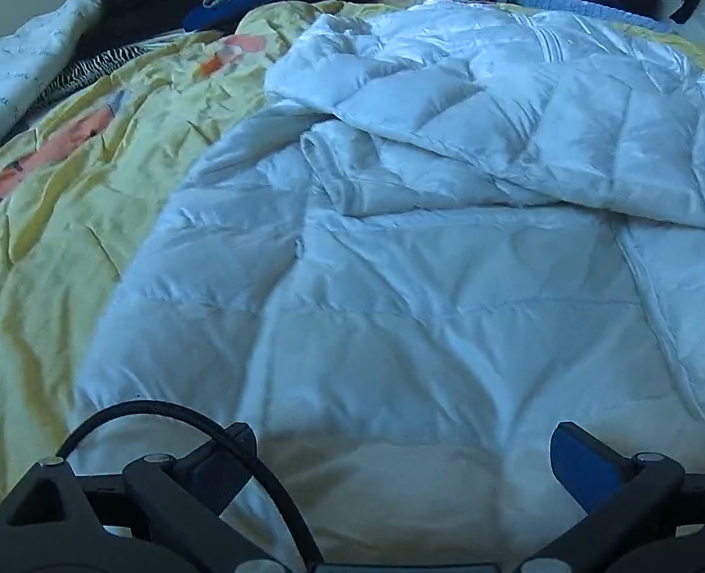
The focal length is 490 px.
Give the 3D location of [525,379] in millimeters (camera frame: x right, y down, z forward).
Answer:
(65, 35, 172)

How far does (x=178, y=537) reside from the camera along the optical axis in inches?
2.51

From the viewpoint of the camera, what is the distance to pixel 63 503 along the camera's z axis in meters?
0.07

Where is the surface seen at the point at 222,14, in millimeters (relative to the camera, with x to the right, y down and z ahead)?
(-223, -446, 690)

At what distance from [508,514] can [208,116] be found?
1.245 feet

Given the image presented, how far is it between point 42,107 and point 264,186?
627mm

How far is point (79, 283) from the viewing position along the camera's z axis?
0.829 ft

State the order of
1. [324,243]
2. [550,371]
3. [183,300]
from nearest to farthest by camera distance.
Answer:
[550,371] → [183,300] → [324,243]

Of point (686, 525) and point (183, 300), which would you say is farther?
point (183, 300)

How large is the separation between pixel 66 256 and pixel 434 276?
0.742ft

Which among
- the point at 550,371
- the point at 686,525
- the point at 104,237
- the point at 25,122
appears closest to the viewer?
the point at 686,525

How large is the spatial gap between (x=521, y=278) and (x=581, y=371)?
5.1cm

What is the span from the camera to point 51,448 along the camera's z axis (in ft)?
0.58

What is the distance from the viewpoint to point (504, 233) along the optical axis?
221 mm

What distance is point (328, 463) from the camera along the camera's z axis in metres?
0.15

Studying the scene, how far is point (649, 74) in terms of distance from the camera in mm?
319

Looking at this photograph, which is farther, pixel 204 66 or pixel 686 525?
pixel 204 66

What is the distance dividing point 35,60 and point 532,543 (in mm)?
911

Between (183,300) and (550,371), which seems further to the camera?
(183,300)

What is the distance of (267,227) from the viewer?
0.24 meters

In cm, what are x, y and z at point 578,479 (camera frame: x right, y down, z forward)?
(5.9, 5.1, 11.2)

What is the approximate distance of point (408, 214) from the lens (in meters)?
0.24

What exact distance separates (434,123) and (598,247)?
0.368 feet
